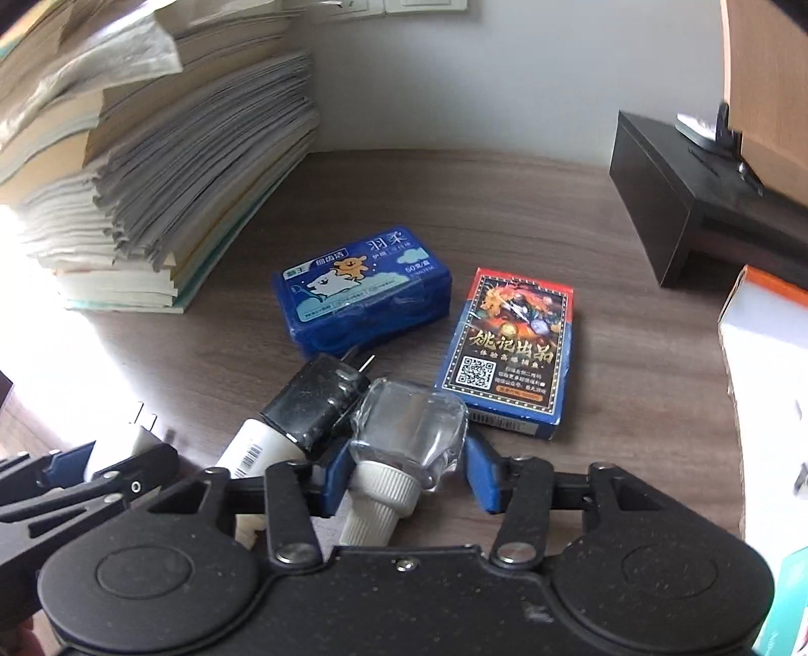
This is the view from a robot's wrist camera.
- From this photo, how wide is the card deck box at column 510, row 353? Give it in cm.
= 5.9
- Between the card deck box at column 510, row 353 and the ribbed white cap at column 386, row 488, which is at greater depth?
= card deck box
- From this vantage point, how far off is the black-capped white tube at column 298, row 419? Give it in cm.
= 15.9
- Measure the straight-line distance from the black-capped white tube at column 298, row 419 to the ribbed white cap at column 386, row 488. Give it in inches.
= 2.3
